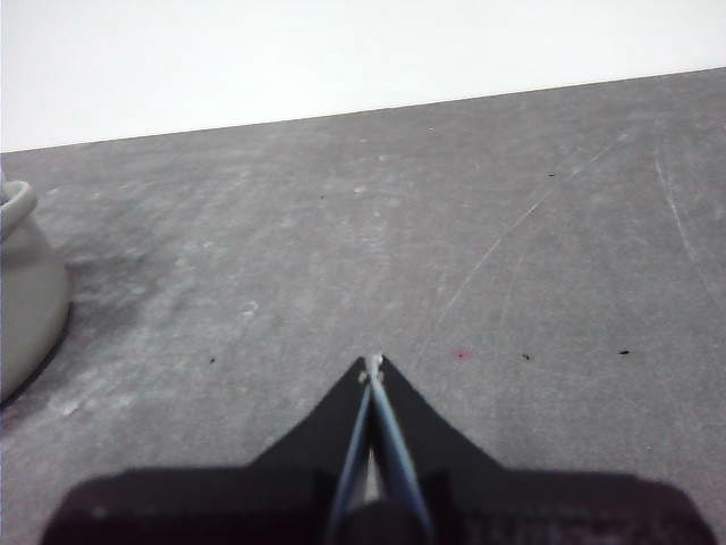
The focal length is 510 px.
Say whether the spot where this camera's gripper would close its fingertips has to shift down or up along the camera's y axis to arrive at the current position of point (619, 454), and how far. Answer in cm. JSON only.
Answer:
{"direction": "down", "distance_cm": 5.8}

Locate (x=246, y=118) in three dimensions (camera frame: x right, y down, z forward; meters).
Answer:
(-0.191, -0.232, 0.780)

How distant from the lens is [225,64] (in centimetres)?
73.7

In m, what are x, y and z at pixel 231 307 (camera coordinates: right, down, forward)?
(-0.103, 0.027, 0.377)

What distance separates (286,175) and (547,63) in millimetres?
392

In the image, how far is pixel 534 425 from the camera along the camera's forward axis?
0.253 m

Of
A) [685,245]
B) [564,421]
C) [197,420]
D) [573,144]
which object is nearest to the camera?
[564,421]

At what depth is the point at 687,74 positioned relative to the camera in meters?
0.674

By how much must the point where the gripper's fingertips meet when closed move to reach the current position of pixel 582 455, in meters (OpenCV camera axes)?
(0.097, 0.059, 0.102)

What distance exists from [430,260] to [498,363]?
11.9cm

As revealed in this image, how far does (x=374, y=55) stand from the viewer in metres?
0.711

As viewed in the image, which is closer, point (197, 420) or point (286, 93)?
point (197, 420)

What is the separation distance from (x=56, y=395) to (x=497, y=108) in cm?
58.0

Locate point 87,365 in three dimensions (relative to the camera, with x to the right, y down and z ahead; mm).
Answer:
(-191, 63, 345)

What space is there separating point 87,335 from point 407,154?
36.6 cm

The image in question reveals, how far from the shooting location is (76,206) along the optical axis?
593mm

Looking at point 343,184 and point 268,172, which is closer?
point 343,184

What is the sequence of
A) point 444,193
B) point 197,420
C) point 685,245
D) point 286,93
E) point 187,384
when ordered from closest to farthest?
1. point 197,420
2. point 187,384
3. point 685,245
4. point 444,193
5. point 286,93

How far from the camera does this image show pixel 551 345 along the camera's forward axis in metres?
0.296

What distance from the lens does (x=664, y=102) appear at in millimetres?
595

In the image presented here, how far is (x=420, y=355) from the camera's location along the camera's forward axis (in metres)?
0.305

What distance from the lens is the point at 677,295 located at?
1.034ft

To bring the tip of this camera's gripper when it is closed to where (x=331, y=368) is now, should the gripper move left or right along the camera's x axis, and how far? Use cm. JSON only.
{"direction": "left", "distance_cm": 2.4}

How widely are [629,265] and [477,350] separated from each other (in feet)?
0.429

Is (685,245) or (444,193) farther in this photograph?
(444,193)

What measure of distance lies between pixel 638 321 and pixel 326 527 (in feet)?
0.930

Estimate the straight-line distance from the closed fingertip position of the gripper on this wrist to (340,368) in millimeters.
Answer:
177
